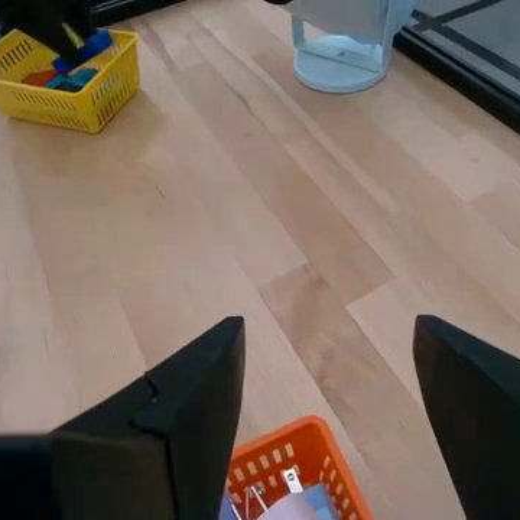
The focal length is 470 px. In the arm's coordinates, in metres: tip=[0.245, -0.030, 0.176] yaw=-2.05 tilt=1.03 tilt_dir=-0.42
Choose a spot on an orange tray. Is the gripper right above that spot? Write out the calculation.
Orange tray: at (301, 448)
Spot straight below the gripper: (342, 477)
Gap right in the picture ≈ -0.020 m
Gap up in the picture ≈ 0.018 m
Picture right, in the arm's axes = (cos(yaw), sin(yaw)) = (cos(-2.05), sin(-2.05)) = (-0.461, -0.887)
Picture up, in the arm's axes = (-sin(yaw), cos(yaw)) = (0.887, -0.461)
Move = gap right * picture right + gap up * picture up = -0.020 * (-0.461, -0.887) + 0.018 * (0.887, -0.461) = (0.025, 0.009) m
Target = tip + move = (0.245, -0.030) + (0.025, 0.009) = (0.270, -0.021) m
Length of the move = sqrt(0.025^2 + 0.009^2) = 0.027 m
Lined up (within 0.02 m)? 0.027 >= 0.02, so no
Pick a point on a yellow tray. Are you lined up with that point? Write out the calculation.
Yellow tray: at (80, 110)
Spot straight below the gripper: (342, 477)
Gap right in the picture ≈ -0.236 m
Gap up in the picture ≈ 0.343 m
Picture right, in the arm's axes = (cos(yaw), sin(yaw)) = (cos(-2.05), sin(-2.05)) = (-0.461, -0.887)
Picture up, in the arm's axes = (-sin(yaw), cos(yaw)) = (0.887, -0.461)
Move = gap right * picture right + gap up * picture up = -0.236 * (-0.461, -0.887) + 0.343 * (0.887, -0.461) = (0.413, 0.051) m
Target = tip + move = (0.245, -0.030) + (0.413, 0.051) = (0.658, 0.021) m
Length of the move = sqrt(0.413^2 + 0.051^2) = 0.416 m
Lined up (within 0.02 m)? 0.416 >= 0.02, so no
